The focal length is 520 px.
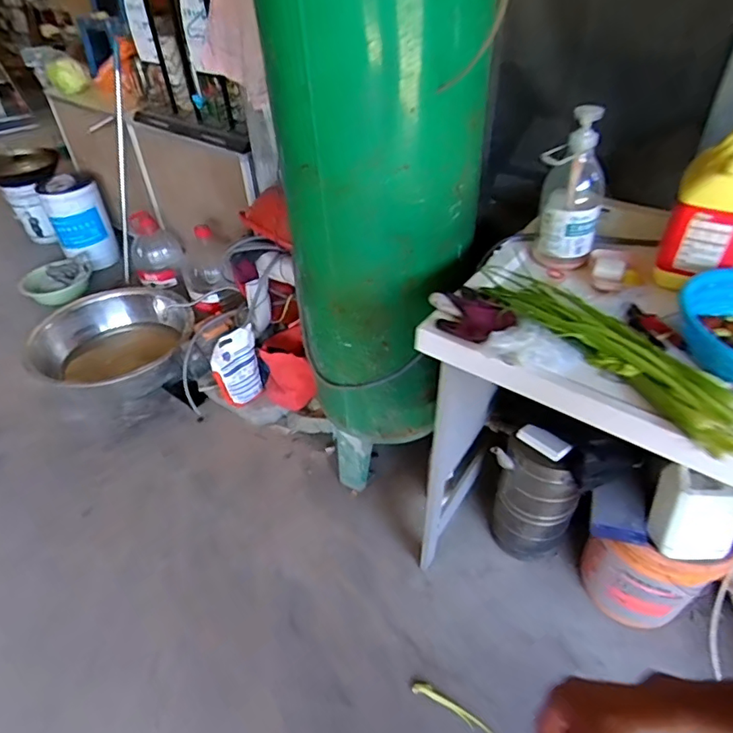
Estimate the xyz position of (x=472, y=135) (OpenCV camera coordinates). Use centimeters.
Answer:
(21.8, -47.4, 107.5)

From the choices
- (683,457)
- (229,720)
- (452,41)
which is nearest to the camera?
(683,457)

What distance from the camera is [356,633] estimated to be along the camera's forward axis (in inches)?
55.97

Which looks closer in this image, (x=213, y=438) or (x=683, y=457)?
(x=683, y=457)

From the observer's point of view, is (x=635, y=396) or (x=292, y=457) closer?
(x=635, y=396)

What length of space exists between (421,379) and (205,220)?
55.16 inches

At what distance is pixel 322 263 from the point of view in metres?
1.26

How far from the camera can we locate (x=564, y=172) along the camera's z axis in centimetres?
102.7

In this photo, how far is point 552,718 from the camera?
58.6cm

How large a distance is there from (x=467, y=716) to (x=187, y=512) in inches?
40.32

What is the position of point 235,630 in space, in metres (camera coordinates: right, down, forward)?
(-0.358, 0.720, 1.431)

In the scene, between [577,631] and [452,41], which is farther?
[577,631]

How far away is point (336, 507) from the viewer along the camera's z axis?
5.623ft

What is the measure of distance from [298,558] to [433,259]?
96.5cm

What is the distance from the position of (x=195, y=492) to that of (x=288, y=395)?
1.474 feet

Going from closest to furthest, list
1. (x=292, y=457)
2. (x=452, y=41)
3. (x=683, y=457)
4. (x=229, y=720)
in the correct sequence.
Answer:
(x=683, y=457) → (x=452, y=41) → (x=229, y=720) → (x=292, y=457)

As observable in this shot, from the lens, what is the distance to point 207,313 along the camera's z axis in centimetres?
222.7

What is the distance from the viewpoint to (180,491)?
1.76 meters

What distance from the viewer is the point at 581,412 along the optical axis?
842 millimetres

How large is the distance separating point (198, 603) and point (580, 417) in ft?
4.05

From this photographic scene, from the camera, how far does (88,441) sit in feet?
6.47

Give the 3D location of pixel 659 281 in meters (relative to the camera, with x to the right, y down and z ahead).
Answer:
(0.579, -0.168, 1.036)

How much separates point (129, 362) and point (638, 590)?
83.52 inches
